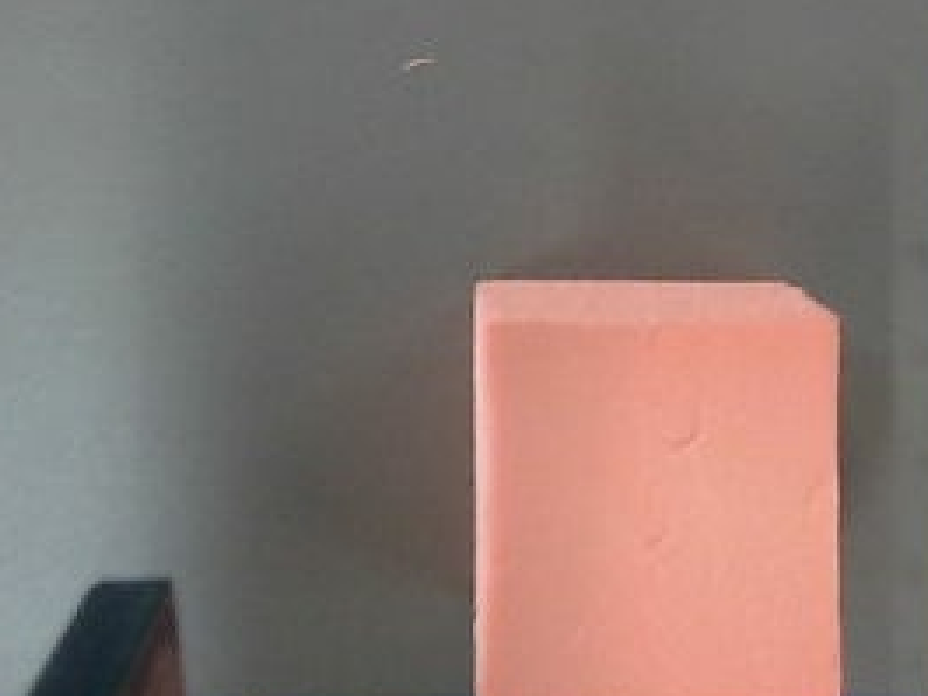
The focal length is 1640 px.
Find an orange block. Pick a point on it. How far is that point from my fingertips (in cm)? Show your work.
Where the fingertips would meet: at (668, 625), depth ≈ 15.9 cm
Orange block: at (656, 417), depth ≈ 26.1 cm
Ahead = object depth - fingertip depth = 26.1 - 15.9 = 10.2 cm
Right of the fingertips ≈ 0.5 cm
Down from the fingertips ≈ -0.8 cm
Total distance = √(ahead² + right² + down²) = √(10.2² + 0.5² + (-0.8)²) = 10.2 cm
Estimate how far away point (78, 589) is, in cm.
31.9
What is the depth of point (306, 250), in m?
0.317
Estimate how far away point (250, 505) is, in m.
0.320
